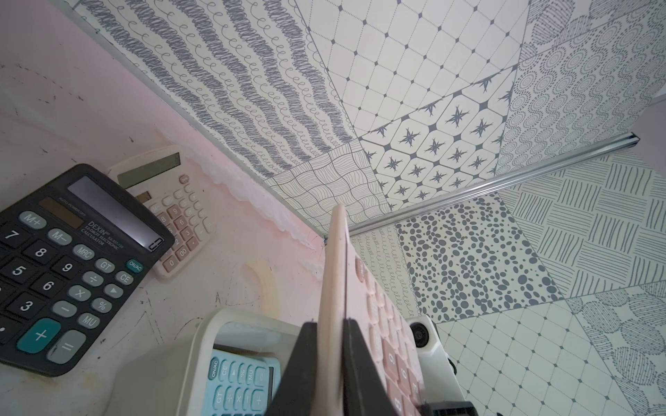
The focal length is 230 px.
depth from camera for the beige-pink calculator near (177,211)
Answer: That's 13.0 in.
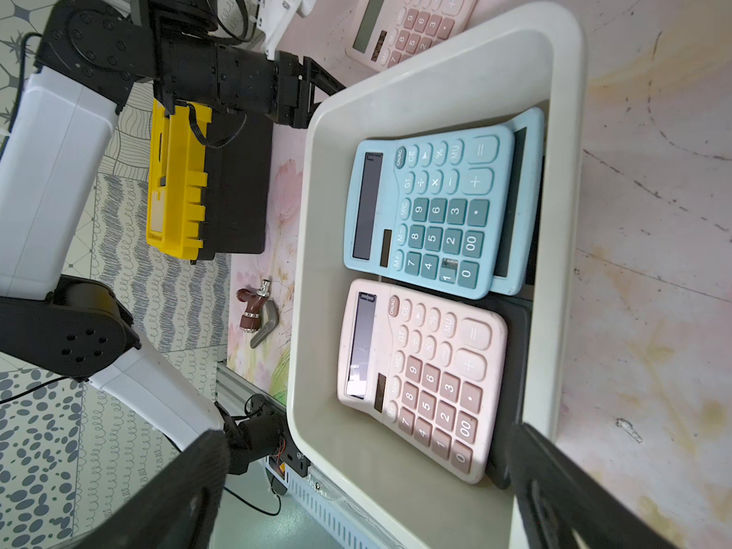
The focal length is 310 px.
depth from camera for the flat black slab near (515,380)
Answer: That's 8.2 in.
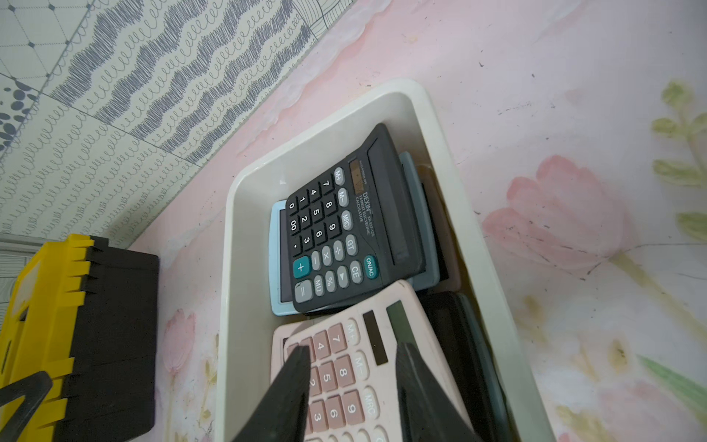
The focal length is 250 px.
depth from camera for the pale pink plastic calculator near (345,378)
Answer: That's 7.3 in.
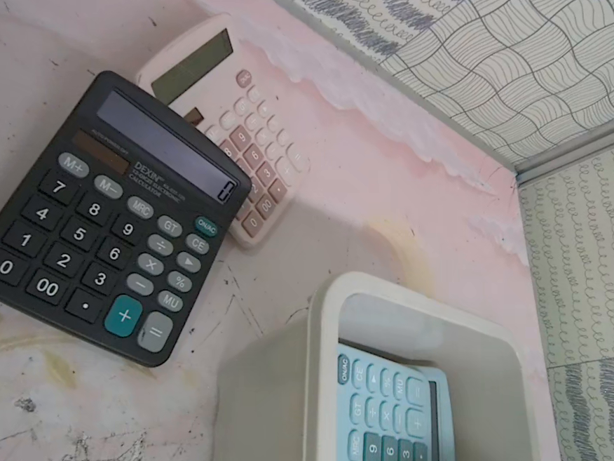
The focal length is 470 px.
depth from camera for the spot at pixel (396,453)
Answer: That's 12.2 in.
